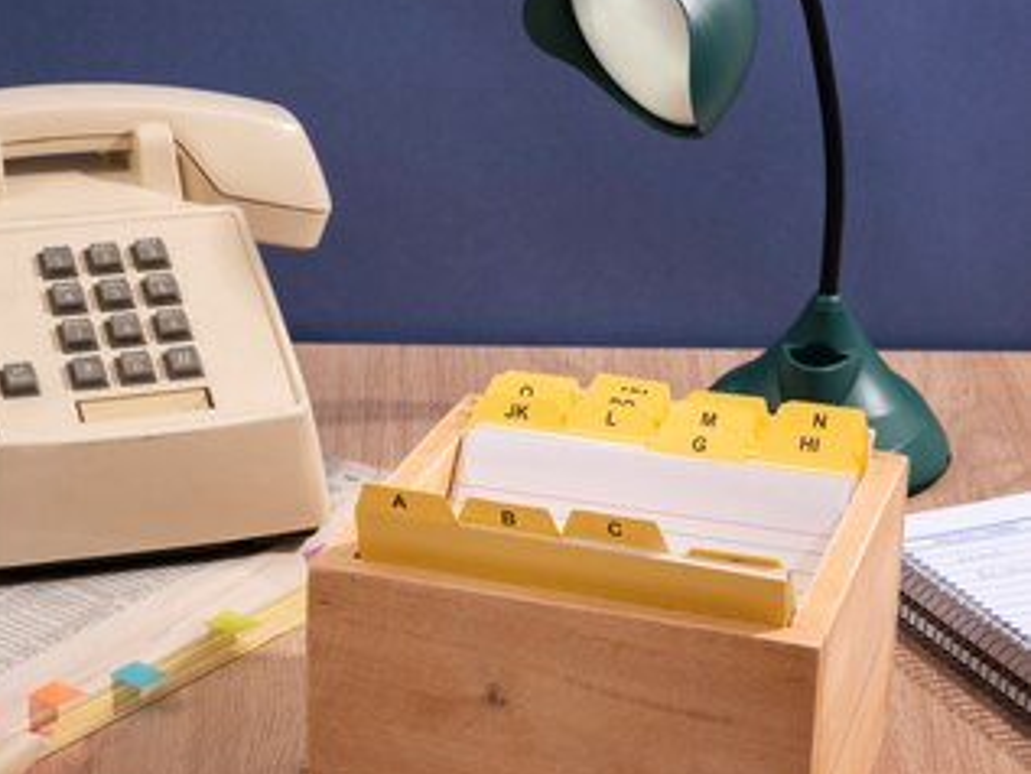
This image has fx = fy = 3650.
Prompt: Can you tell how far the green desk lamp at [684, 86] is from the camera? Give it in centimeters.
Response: 127.6 cm.

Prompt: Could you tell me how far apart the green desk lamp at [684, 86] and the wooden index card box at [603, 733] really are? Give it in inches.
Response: 11.7 in.

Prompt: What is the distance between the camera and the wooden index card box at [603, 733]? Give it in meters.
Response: 1.063 m.

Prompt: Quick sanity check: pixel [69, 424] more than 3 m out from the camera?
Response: No.

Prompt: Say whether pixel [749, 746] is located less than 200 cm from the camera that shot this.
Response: Yes.

